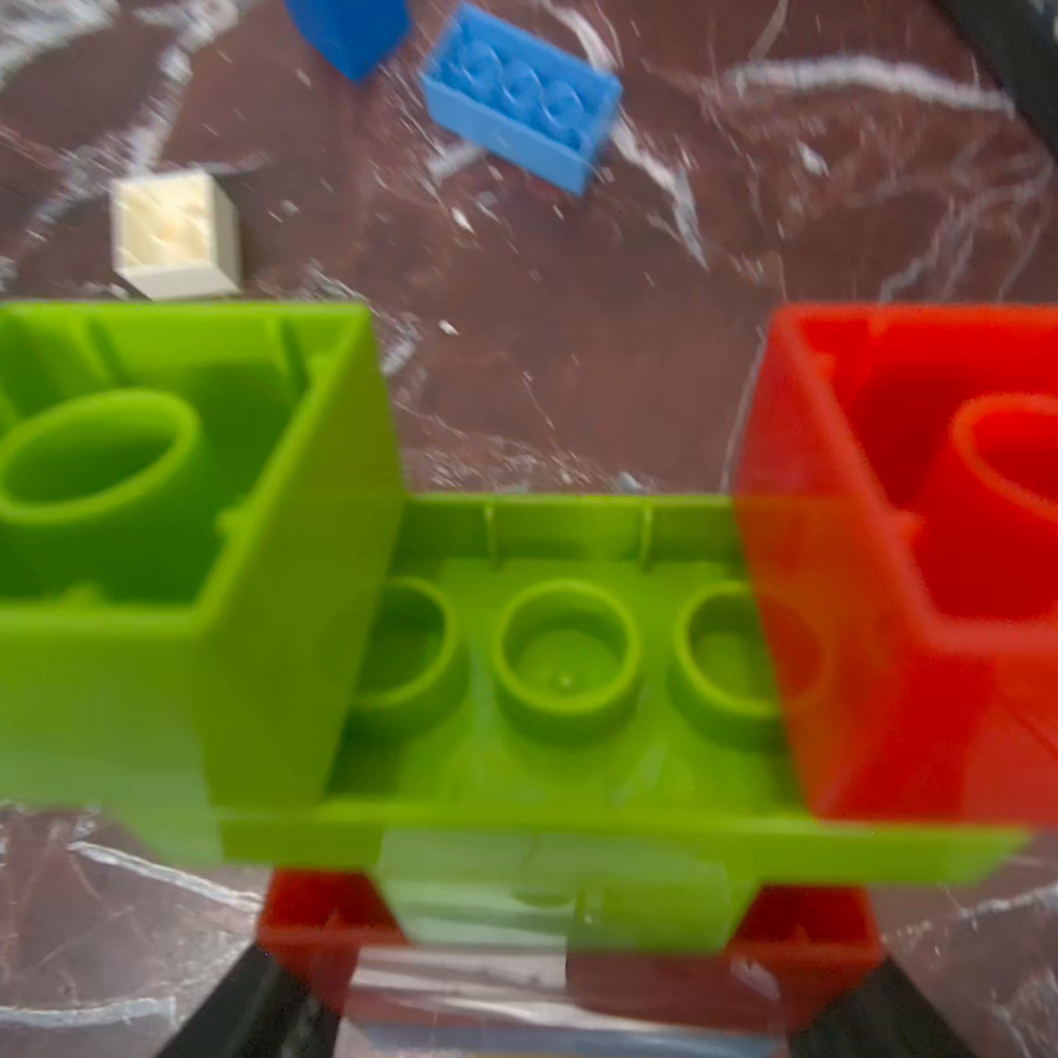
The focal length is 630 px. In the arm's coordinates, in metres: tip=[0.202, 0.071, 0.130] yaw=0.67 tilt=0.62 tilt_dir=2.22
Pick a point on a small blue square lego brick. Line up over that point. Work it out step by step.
Small blue square lego brick: at (516, 96)
Going straight down, the gripper lands at: (559, 752)
Gap right in the picture: about -0.018 m
Gap up in the picture: about 0.216 m
Picture right, in the arm's axes = (cos(yaw), sin(yaw)) = (cos(0.67), sin(0.67)) = (0.784, 0.621)
Picture up, in the arm's axes = (-sin(yaw), cos(yaw)) = (-0.621, 0.784)
Move = gap right * picture right + gap up * picture up = -0.018 * (0.784, 0.621) + 0.216 * (-0.621, 0.784) = (-0.148, 0.158) m
Target = tip + move = (0.202, 0.071) + (-0.148, 0.158) = (0.054, 0.229) m
Length of the move = sqrt((-0.148)^2 + 0.158^2) = 0.216 m
Lined up before moving (within 0.02 m)? 0.216 >= 0.02, so no
